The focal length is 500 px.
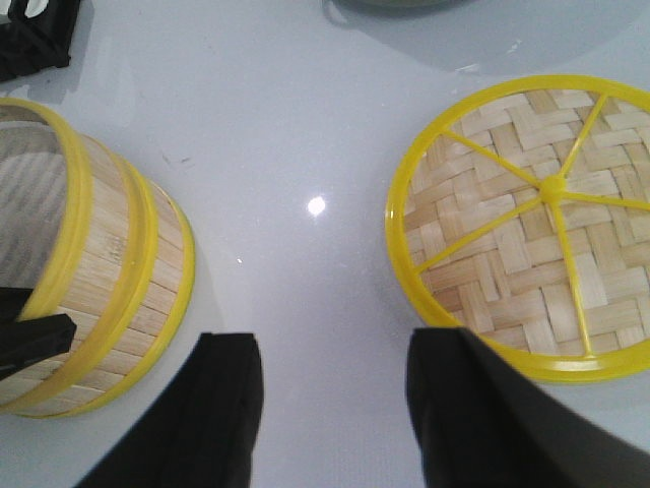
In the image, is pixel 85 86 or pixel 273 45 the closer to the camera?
pixel 273 45

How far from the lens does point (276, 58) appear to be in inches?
19.52

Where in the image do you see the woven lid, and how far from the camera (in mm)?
(528, 224), 321 mm

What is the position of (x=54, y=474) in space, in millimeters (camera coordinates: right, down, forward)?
(-206, 186, 388)

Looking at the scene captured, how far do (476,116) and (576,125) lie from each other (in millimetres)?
68

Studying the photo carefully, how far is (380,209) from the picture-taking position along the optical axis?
15.74 inches

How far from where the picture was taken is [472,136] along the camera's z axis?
14.51 inches

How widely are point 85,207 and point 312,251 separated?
0.167 metres

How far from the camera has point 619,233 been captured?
307 mm

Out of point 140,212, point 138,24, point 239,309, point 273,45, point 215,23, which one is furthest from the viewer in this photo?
point 138,24

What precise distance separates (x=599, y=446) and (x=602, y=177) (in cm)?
29.9

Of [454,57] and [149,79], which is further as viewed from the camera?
[149,79]

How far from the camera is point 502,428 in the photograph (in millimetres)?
76

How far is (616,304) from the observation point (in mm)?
298

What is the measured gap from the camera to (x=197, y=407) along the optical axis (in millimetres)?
82

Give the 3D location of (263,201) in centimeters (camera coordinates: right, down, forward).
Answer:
(-5.1, -2.6, 43.3)

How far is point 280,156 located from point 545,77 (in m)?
0.222

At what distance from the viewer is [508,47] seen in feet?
1.397
